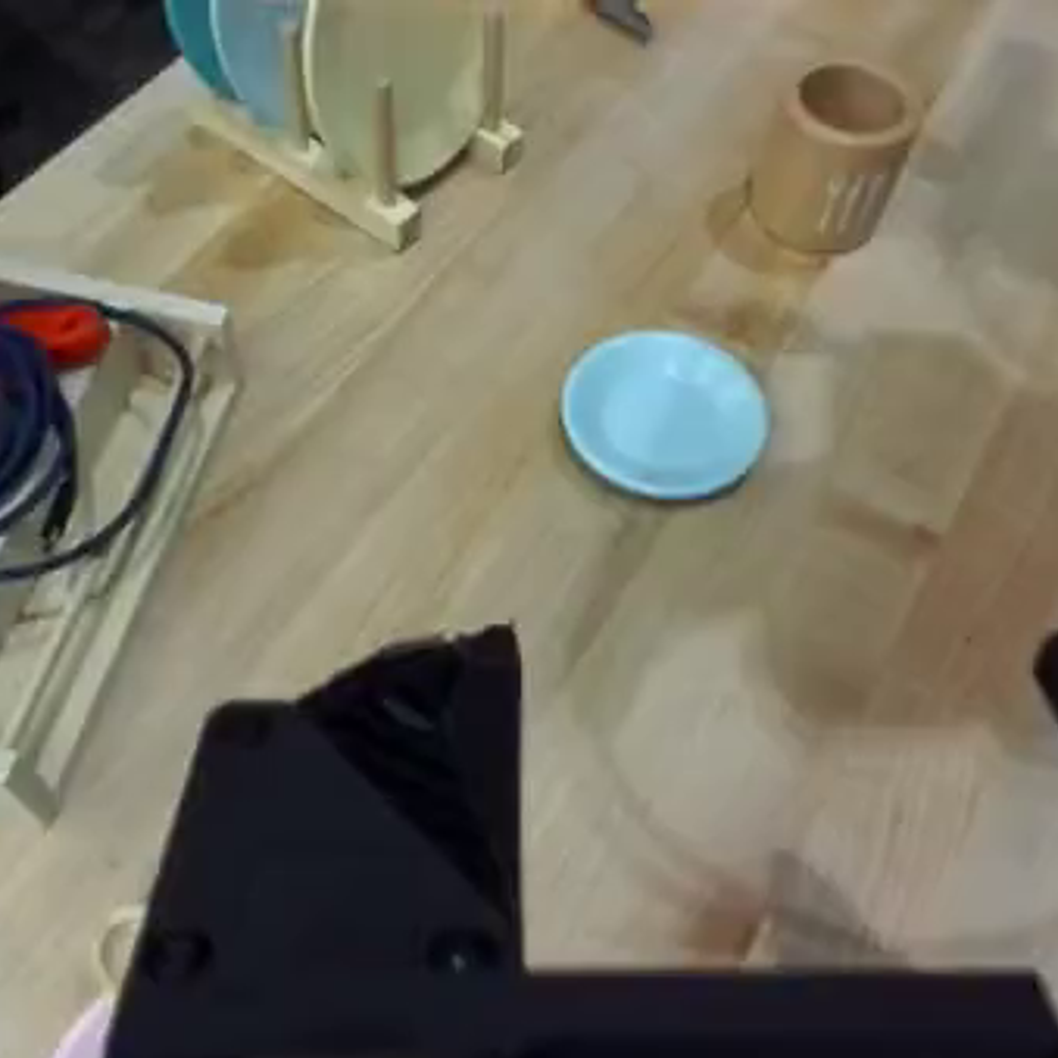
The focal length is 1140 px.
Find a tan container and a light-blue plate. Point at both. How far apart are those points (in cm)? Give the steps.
Tan container: at (828, 166), depth ≈ 46.1 cm
Light-blue plate: at (663, 394), depth ≈ 44.8 cm
Offset across the image ≈ 11.7 cm
Depth offset = 46.1 - 44.8 = 1.3 cm
Distance = √(offset across the image² + depth offset²) = √(11.7² + 1.3²) = 11.8 cm
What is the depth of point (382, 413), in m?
0.438
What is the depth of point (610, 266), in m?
0.487
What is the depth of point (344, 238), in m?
0.485
